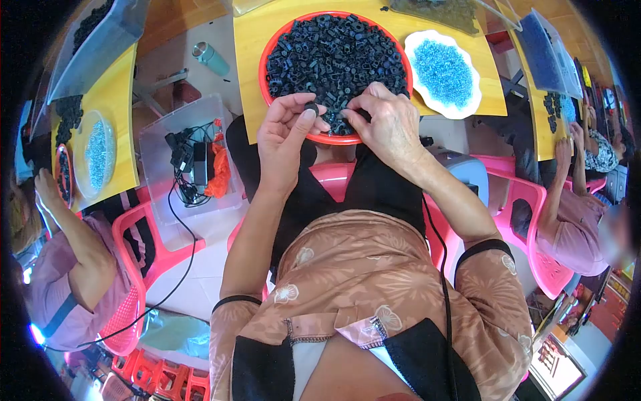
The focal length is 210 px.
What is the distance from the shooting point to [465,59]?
0.271 meters

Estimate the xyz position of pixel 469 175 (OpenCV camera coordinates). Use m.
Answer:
(0.491, -0.097, 0.584)

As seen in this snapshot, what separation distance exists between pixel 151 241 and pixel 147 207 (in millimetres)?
116

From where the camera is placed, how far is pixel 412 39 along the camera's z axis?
0.261 metres

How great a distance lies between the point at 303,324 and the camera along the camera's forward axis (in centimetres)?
19.0

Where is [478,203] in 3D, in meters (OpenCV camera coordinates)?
(0.236, 0.000, 0.258)

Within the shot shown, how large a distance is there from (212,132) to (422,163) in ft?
1.915

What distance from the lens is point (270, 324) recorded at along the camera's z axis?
205 millimetres

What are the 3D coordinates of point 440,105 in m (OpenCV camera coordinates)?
(0.206, -0.176, 0.301)

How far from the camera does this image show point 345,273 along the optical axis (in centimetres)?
26.5

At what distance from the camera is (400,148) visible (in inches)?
9.34

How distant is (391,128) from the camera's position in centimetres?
22.6

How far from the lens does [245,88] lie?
0.927 feet

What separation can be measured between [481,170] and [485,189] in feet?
0.230

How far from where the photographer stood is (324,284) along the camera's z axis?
25.2 centimetres

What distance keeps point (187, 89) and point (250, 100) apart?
670 millimetres

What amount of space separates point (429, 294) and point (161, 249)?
782 mm
